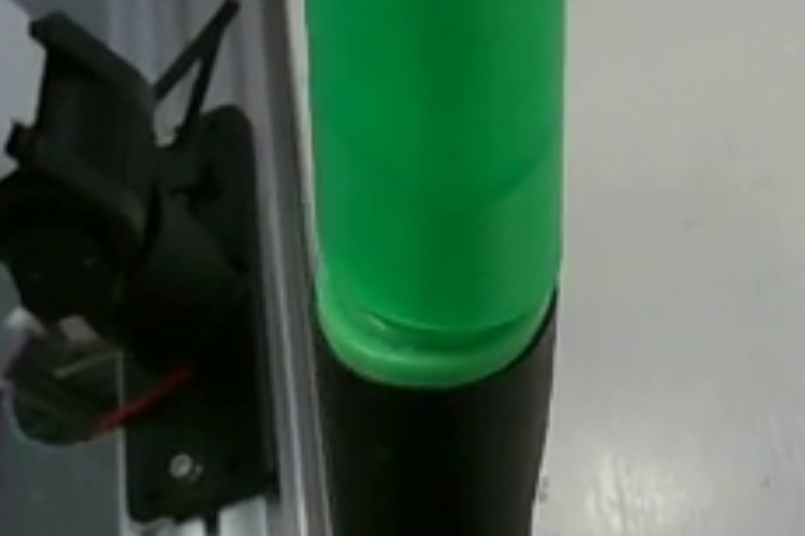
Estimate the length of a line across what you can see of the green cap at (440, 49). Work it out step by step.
Physical size ≈ 1.4 cm
Opposite edges: (309, 49), (561, 49)
Apparent size = 561 - 309 = 252 px
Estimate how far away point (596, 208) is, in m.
0.55
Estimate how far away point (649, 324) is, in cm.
51.7
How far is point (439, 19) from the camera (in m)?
0.07
